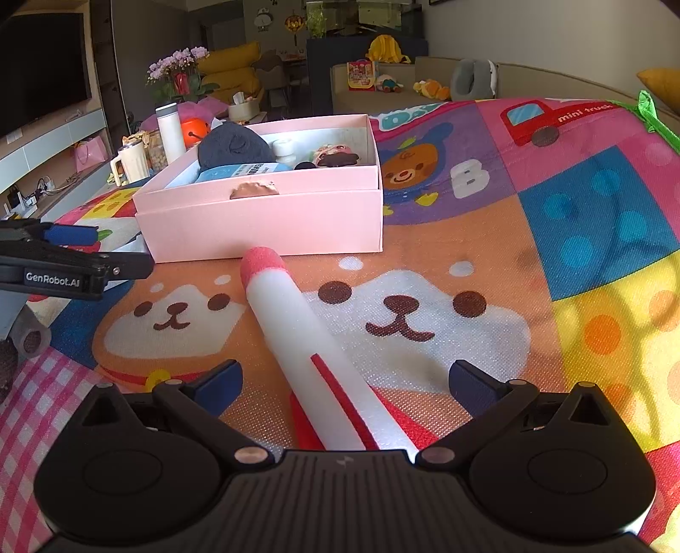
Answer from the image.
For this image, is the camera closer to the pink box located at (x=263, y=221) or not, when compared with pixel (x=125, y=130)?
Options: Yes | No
Yes
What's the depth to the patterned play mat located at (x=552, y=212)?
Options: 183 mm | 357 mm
183 mm
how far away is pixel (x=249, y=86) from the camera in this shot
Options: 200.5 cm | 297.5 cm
200.5 cm
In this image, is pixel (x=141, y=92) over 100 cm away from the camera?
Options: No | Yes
Yes
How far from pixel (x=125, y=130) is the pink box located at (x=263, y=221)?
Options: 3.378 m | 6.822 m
3.378 m
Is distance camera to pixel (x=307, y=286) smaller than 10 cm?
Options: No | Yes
No
